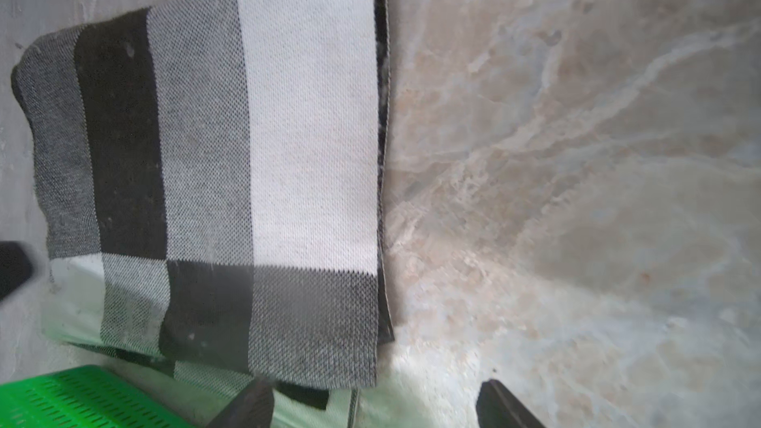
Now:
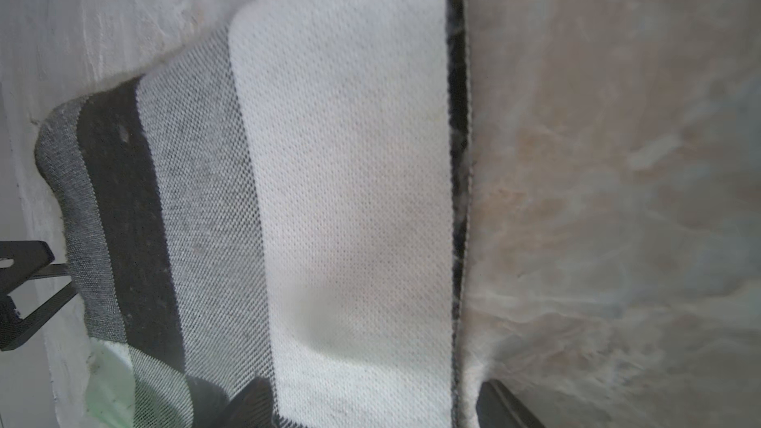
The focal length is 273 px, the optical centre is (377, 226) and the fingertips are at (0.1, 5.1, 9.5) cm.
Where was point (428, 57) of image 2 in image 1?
out of view
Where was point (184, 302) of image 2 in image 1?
[171, 193]
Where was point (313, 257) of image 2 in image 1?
[287, 133]
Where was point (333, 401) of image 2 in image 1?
[297, 240]
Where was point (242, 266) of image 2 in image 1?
[230, 149]
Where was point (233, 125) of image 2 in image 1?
[233, 39]
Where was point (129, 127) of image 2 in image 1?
[135, 44]
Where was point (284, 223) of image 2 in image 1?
[267, 111]
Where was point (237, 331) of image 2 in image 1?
[222, 205]
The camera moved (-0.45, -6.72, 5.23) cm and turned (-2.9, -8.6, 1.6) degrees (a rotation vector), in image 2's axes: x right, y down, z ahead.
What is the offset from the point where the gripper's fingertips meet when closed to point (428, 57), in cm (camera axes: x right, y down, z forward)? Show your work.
Match in image 1: out of view, so can't triangulate
Depth by eye: about 8.2 cm
Right of the camera: about 1.5 cm
Down from the camera: about -4.7 cm
From the fingertips = (right, down, depth) - fingertips = (1.5, -4.7, 8.2) - (0.1, 5.1, 9.5) = (1.4, -9.8, -1.3) cm
If I closed now, would that point be between the fingertips? no
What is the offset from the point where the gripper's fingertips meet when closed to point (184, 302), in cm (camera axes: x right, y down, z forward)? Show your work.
Match in image 1: (171, 193)
Lens distortion: small
Without the rotation = (171, 193) rotated by (2.9, 8.6, -1.6) degrees = (227, 187)
Shift in y = 187 - 302 = -115 px
Pixels from centre = 187 - 226 = -39 px
Depth = (focal length * move down - pixels from centre * move ahead) / shift = (273 * (-6.72) - (-39) * 5.23) / (-115) = (-1834.56 - (-203.97)) / (-115) = -1630.59 / (-115) = 14.2 cm
Right of the camera: about -10.1 cm
Down from the camera: about 3.7 cm
From the fingertips = (right, down, depth) - fingertips = (-10.1, 3.7, 14.2) - (0.1, 5.1, 9.5) = (-10.2, -1.4, 4.7) cm
If I closed now, would that point be between the fingertips? no
